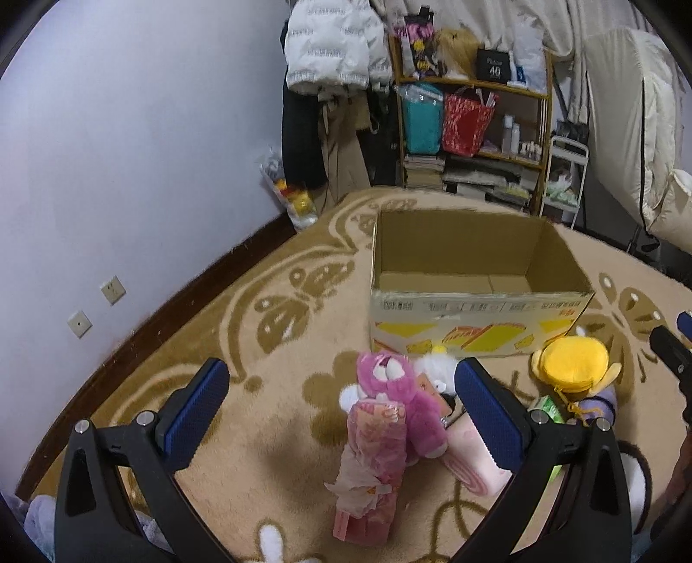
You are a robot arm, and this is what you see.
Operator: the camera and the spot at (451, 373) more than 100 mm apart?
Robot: Yes.
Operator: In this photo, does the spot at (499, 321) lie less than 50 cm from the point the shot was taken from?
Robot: Yes.
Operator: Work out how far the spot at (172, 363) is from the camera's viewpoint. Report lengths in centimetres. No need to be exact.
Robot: 32 cm.
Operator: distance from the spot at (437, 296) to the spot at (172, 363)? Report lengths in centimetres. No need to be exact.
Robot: 36 cm.
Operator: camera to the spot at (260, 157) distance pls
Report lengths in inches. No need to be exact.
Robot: 44 in.
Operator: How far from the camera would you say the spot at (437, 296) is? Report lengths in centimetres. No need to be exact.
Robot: 21 cm.
